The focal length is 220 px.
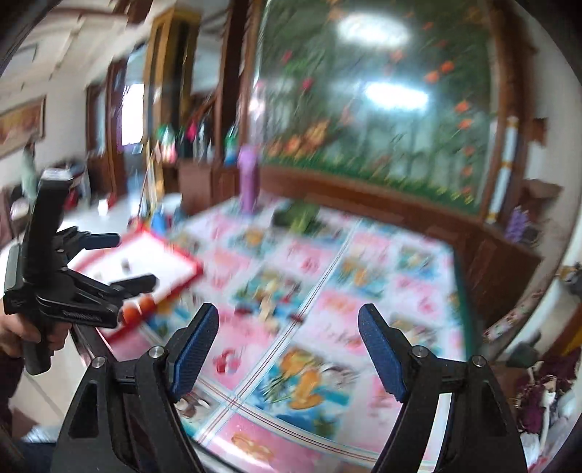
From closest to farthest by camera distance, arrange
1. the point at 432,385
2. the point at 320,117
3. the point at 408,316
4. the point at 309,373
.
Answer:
the point at 432,385 < the point at 309,373 < the point at 408,316 < the point at 320,117

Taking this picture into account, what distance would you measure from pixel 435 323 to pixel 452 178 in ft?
4.000

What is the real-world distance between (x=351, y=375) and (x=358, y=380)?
0.013 m

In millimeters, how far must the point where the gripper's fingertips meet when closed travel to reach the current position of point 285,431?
206

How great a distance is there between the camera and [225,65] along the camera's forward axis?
1295mm

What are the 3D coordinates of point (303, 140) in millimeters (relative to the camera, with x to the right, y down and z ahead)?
(105, -718, 1411)

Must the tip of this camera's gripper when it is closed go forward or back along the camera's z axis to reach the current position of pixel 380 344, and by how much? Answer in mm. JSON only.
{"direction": "back", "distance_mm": 42}

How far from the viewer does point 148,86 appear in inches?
60.72

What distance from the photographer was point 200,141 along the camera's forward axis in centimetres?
176.1

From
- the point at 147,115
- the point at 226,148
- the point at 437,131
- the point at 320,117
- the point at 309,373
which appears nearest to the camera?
the point at 309,373

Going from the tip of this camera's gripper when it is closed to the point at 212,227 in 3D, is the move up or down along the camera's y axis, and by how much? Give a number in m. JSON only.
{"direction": "up", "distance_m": 0.091}

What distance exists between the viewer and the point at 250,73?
1288 mm

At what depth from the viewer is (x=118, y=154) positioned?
2644mm

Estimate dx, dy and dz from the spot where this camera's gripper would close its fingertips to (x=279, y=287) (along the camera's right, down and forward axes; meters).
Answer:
(-0.019, 0.048, 0.319)

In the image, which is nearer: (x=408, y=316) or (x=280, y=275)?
(x=408, y=316)

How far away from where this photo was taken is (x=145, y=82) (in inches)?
60.30

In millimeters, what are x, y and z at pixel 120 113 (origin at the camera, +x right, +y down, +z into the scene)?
(-2715, -2134, 2363)

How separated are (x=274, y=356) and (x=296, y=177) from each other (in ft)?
4.332

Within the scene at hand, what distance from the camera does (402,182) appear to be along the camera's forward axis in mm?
1271

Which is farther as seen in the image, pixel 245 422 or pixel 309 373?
pixel 309 373

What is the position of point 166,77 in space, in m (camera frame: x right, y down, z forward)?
(-1.202, -1.662, 1.496)

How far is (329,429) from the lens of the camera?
209 millimetres

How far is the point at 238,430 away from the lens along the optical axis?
0.653 ft

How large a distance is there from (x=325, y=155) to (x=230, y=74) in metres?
1.060

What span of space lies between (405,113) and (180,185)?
1846 millimetres

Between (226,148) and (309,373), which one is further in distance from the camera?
(226,148)

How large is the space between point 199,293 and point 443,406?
0.479 m
